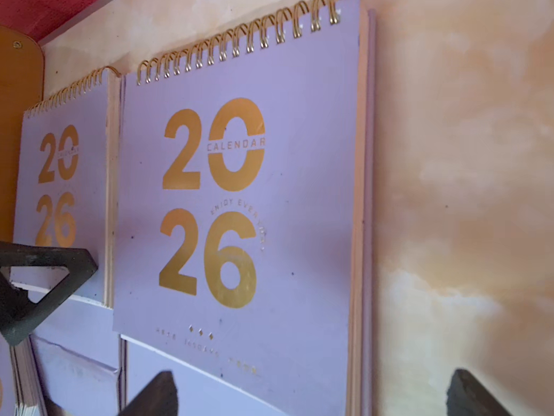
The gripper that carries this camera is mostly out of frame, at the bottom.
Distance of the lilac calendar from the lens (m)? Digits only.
0.152

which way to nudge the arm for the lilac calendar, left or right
left

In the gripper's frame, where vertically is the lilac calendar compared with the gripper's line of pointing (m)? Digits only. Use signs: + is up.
0.008

